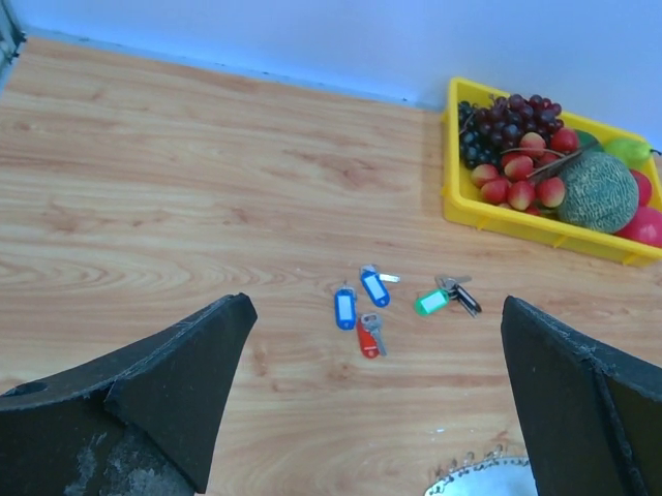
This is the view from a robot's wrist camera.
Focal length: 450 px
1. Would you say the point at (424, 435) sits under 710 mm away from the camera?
yes
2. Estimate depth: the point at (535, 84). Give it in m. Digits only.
0.706
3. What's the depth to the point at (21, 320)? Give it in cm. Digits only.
45.3
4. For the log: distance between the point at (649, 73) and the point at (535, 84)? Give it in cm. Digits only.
18.5
